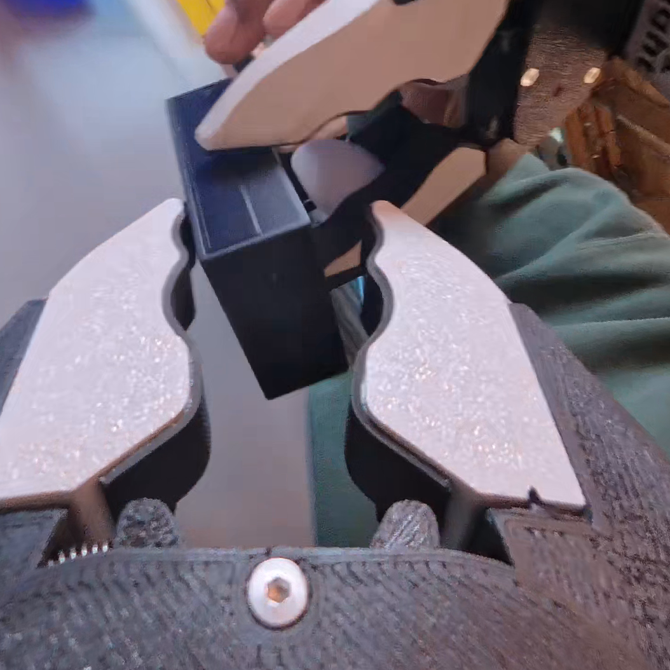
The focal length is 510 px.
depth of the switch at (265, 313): 4.6 inches
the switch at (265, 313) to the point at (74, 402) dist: 2.0 inches
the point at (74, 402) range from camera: 2.9 inches
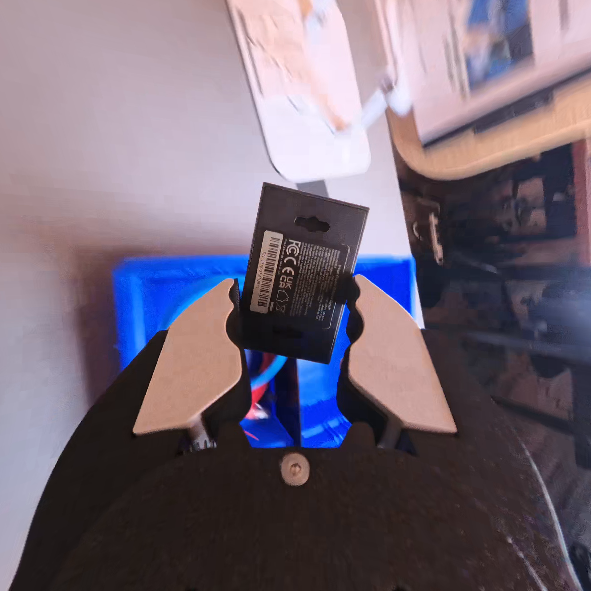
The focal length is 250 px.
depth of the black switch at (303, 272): 4.8 inches
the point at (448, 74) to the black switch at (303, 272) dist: 7.2 inches
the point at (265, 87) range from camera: 11.6 inches
